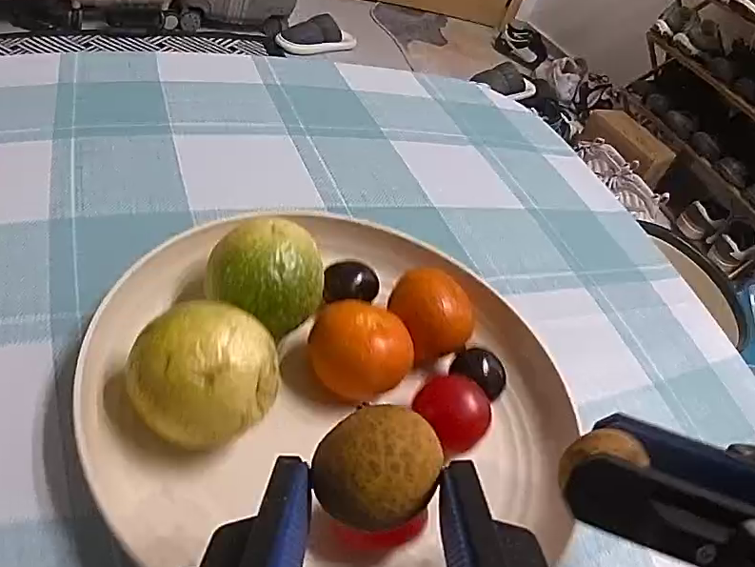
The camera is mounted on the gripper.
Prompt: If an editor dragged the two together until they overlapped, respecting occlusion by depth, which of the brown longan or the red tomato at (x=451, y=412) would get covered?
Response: the red tomato

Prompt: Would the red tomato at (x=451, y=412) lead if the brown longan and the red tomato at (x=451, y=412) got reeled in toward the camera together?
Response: no

